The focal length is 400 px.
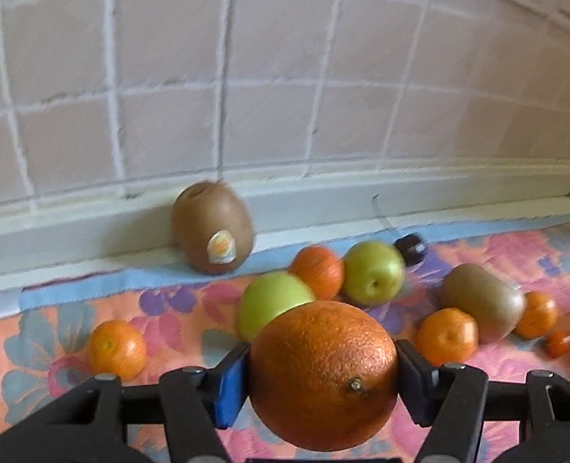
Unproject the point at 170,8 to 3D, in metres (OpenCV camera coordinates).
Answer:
(-0.074, -0.140, 0.217)

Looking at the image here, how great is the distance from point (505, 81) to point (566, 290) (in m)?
0.220

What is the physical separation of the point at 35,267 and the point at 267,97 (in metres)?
0.230

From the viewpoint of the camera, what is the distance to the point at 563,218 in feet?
1.383

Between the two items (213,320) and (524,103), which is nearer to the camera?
(213,320)

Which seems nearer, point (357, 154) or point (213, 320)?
point (213, 320)

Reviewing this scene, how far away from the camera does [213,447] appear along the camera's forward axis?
6.5 cm

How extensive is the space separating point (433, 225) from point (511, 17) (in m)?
0.219

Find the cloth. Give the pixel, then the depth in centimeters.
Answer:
(25, 351), 21.6 centimeters

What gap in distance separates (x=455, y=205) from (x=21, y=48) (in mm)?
432

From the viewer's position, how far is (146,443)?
192 millimetres

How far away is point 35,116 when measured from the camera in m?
0.228

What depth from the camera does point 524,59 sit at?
12.74 inches

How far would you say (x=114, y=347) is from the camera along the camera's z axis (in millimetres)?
209

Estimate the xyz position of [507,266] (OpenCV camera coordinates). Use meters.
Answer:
(0.211, 0.032, 0.340)

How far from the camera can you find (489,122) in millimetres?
370

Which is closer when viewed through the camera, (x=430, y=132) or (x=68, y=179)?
(x=68, y=179)

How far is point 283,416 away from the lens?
0.366 ft
